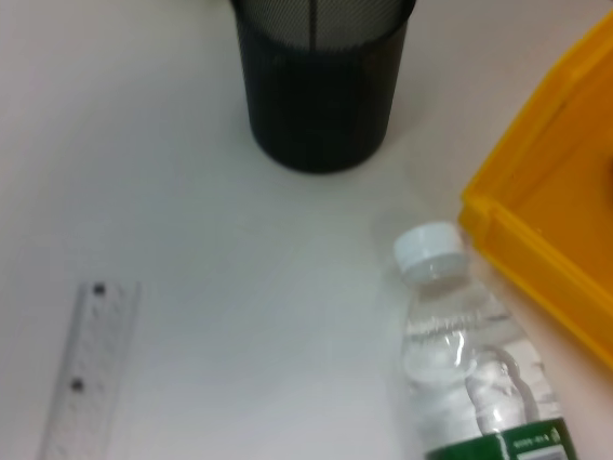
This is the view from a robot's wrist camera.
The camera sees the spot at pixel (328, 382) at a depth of 0.31 metres.
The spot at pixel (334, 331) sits 0.32 metres from the camera.
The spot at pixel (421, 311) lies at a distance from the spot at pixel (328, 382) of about 0.06 metres.
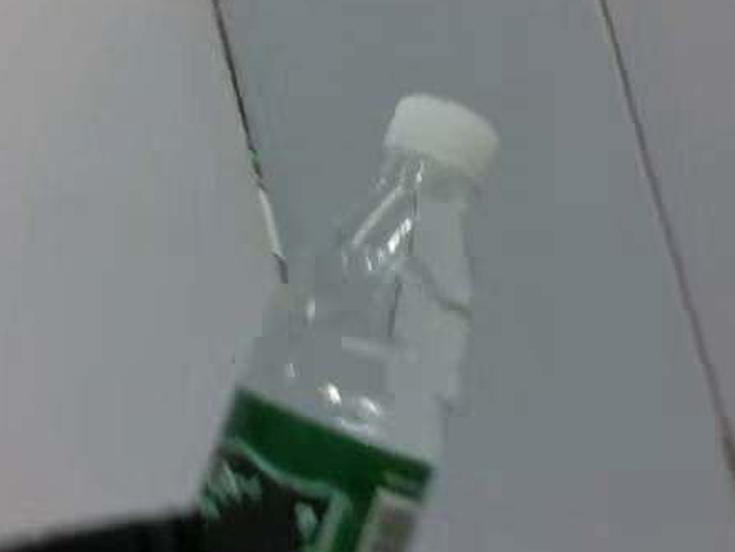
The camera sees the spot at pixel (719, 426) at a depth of 0.47 metres.
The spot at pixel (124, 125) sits 0.77 metres from the camera.
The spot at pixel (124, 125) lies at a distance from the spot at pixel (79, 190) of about 0.06 metres.
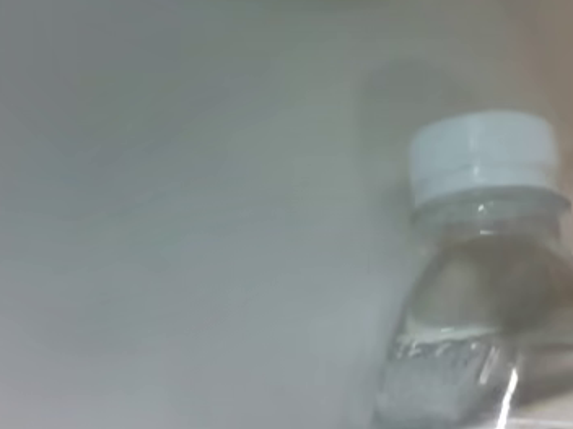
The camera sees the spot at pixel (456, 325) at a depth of 0.20 metres.
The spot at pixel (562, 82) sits 0.26 metres from the camera.
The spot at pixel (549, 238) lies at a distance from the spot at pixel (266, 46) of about 0.09 metres.
